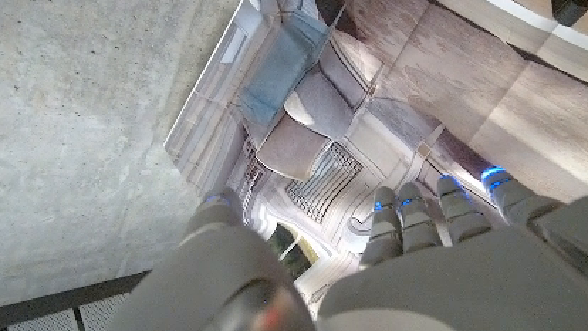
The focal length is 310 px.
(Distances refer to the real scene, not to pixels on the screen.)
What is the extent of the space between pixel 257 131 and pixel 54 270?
988 mm

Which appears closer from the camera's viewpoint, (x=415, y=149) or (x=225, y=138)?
(x=415, y=149)

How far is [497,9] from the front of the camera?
1.698 feet

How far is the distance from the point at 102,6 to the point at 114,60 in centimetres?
14.0

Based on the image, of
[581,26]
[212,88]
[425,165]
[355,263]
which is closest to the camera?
[581,26]

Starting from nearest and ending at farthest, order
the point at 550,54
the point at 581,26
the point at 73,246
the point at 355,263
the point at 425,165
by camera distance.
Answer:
the point at 581,26, the point at 550,54, the point at 425,165, the point at 355,263, the point at 73,246

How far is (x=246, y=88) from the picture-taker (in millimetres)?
1065

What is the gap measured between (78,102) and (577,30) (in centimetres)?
119.7

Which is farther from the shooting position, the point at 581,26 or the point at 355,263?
the point at 355,263

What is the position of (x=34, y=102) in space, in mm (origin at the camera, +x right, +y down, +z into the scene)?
(-685, -154, 955)

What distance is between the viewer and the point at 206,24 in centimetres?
107.1

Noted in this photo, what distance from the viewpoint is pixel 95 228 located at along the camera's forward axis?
4.344ft

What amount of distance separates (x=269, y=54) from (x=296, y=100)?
0.242 metres

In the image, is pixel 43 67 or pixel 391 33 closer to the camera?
pixel 391 33

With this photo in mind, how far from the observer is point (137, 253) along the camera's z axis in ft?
5.054

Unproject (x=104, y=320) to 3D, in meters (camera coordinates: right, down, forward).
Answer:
(-0.763, 0.585, 1.410)

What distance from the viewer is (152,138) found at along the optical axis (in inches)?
47.96

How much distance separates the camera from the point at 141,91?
108.9 centimetres

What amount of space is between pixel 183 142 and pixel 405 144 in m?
0.819

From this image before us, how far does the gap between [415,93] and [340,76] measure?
0.612 ft

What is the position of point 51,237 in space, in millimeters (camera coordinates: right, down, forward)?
(-841, 236, 1243)

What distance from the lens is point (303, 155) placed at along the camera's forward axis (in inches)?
33.06

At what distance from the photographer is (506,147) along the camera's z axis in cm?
49.8
